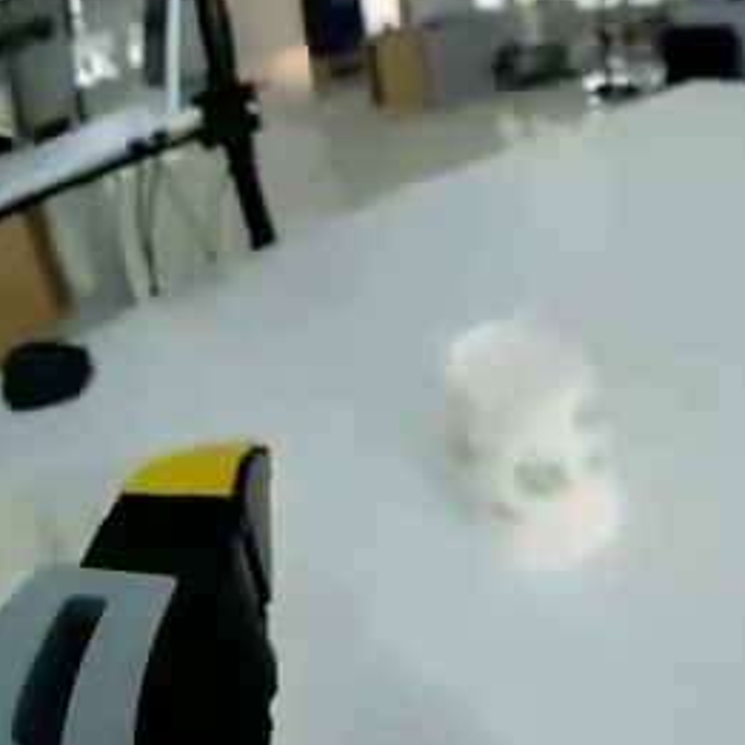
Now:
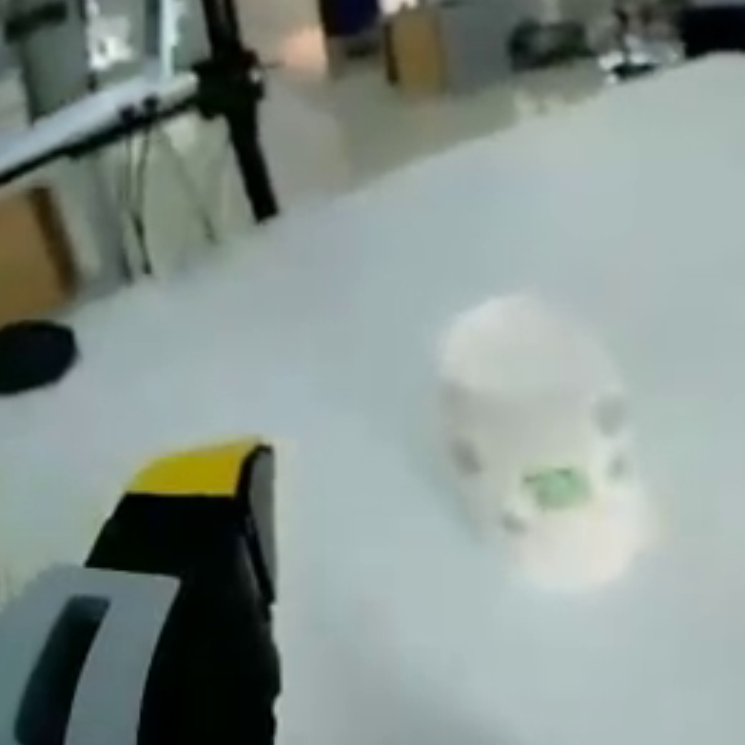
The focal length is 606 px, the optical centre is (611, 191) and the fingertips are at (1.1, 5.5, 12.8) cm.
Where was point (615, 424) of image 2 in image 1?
[603, 436]
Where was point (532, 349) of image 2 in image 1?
[523, 367]
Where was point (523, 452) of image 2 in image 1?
[519, 463]
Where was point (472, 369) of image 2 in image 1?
[470, 386]
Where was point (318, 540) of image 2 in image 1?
[317, 544]
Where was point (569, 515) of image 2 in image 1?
[563, 525]
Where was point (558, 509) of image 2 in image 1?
[553, 520]
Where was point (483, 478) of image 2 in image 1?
[483, 486]
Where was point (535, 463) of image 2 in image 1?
[530, 474]
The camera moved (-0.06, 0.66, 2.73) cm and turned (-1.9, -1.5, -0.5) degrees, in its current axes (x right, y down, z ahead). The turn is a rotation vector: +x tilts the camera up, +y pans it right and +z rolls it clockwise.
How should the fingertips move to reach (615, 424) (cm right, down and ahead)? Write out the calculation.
Same point in image 1: (603, 436)
Lens distortion: too large to triangulate
Estimated depth ≈ 17.1 cm
Right of the camera ≈ 0.1 cm
Down from the camera ≈ 6.9 cm
From the fingertips = (right, down, depth) - fingertips = (0.1, 6.9, 17.1) - (1.1, 5.5, 12.8) = (-1.0, 1.4, 4.3) cm
Is that point where the fingertips would close? no
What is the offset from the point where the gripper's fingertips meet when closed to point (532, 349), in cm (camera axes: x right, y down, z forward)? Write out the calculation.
Same point in image 1: (523, 367)
Lens distortion: too large to triangulate
Estimated depth ≈ 16.7 cm
Right of the camera ≈ -2.3 cm
Down from the camera ≈ 4.5 cm
From the fingertips = (right, down, depth) - fingertips = (-2.3, 4.5, 16.7) - (1.1, 5.5, 12.8) = (-3.4, -1.0, 3.9) cm
Is that point where the fingertips would close? no
